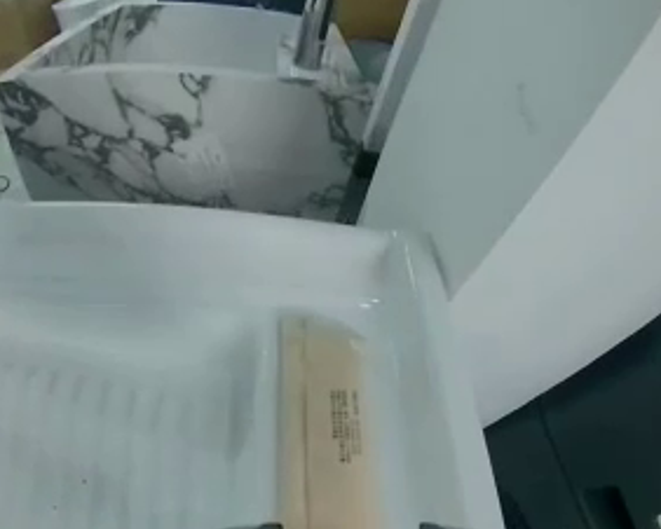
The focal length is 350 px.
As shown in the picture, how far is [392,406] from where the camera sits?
17.3cm

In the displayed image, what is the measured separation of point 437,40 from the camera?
10.63 inches

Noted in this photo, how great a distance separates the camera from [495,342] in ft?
0.89

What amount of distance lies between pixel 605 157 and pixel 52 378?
332 millimetres

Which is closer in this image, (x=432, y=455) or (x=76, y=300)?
(x=432, y=455)

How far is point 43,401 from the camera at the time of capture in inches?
6.93

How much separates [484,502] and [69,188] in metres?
0.58

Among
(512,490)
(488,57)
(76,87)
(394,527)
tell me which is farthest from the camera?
(512,490)

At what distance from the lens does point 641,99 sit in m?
0.12

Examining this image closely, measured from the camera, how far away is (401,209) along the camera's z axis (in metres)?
0.31

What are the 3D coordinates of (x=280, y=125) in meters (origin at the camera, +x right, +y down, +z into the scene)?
(-0.061, -0.171, 0.437)

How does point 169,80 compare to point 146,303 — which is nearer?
point 146,303

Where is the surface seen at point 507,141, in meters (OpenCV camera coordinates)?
(0.094, -0.070, 0.183)

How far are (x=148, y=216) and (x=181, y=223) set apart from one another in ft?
0.07

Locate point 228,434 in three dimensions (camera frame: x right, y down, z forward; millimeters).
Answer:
(-64, 101, 194)

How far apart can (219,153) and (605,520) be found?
2.223ft

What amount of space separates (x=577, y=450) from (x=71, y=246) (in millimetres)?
555

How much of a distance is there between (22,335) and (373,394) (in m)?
0.23

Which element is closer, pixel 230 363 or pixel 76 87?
pixel 230 363

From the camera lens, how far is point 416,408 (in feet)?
0.55

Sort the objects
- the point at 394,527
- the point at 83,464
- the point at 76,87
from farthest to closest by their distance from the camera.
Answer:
the point at 76,87
the point at 83,464
the point at 394,527

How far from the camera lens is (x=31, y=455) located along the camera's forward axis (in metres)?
0.15

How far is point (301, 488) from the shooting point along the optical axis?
0.453 ft
